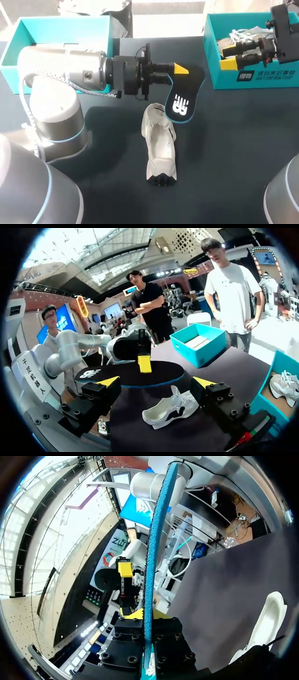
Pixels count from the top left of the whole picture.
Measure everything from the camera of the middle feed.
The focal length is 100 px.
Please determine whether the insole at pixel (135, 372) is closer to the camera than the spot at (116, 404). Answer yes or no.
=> yes
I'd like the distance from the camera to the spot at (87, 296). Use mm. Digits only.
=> 4815
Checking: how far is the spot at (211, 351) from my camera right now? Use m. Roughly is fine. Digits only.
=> 0.57
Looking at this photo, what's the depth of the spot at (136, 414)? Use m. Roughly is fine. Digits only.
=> 0.42
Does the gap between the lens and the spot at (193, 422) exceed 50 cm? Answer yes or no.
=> no
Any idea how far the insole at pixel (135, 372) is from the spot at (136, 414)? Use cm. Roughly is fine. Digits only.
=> 42
